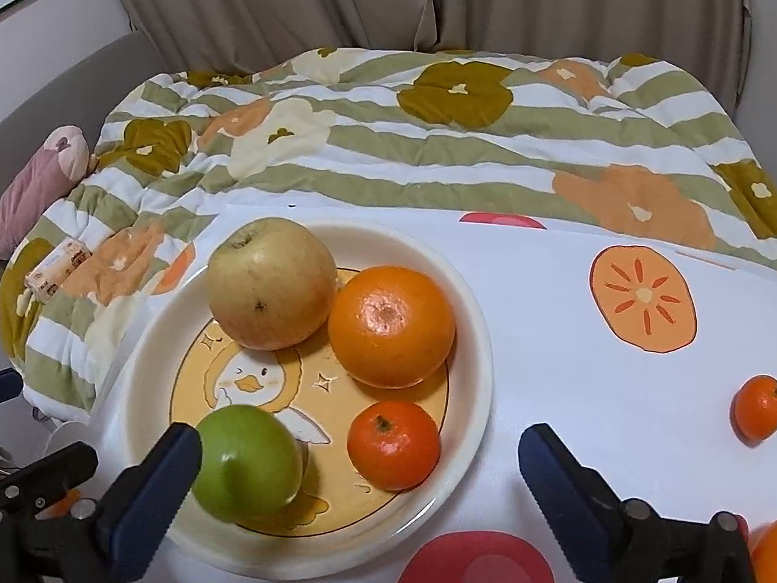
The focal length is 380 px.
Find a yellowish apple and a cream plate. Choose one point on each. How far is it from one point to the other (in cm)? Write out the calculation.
Yellowish apple: pixel (272, 291), depth ~ 17.4 cm
Cream plate: pixel (473, 341), depth ~ 16.2 cm
Gap across the image ~ 9.4 cm
Depth gap = 17.4 - 16.2 = 1.2 cm
Total distance = sqrt(gap across the image**2 + depth gap**2) = sqrt(9.4**2 + 1.2**2) = 9.5 cm
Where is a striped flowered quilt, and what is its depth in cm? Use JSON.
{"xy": [416, 157], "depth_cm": 61.9}
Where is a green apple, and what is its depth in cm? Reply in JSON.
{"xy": [248, 472], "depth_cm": 13.2}
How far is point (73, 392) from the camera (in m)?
0.545
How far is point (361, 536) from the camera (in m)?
0.131
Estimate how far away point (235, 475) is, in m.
0.131
